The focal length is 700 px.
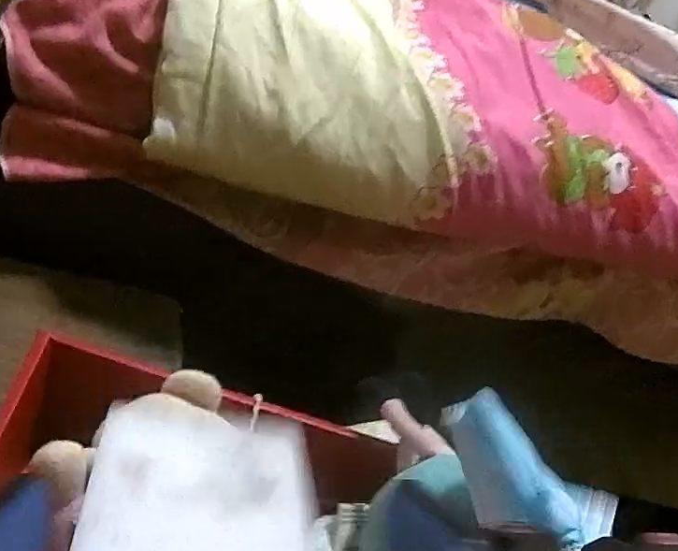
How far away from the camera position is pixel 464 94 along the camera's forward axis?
43.5cm

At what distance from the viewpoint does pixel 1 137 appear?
39.3 cm

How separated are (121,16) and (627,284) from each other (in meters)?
0.408

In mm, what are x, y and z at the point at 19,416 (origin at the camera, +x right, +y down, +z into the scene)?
(-131, 58, 262)

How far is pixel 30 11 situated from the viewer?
15.23 inches

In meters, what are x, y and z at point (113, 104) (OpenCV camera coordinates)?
(-0.134, -0.106, 0.402)

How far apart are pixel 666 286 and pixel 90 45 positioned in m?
0.452

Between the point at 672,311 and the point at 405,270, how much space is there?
240 millimetres

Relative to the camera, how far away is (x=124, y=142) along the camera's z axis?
1.341 ft

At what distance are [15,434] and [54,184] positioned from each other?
199 mm

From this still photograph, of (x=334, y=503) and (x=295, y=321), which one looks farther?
(x=295, y=321)

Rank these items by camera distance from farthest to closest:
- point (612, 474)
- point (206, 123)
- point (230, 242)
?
1. point (612, 474)
2. point (230, 242)
3. point (206, 123)

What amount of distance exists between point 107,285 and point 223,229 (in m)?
0.090

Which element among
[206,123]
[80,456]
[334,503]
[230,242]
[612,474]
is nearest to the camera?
[80,456]

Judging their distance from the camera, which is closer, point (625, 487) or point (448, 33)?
point (448, 33)

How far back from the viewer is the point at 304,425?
0.318m

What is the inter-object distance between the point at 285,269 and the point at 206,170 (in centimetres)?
9.6

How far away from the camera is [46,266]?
0.444m

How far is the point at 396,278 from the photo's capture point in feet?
1.552

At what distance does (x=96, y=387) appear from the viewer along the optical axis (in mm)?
305

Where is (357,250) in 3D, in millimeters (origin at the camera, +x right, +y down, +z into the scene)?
(12, -16, 456)

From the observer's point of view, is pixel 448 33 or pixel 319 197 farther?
pixel 448 33

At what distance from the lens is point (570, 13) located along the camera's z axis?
73.3cm
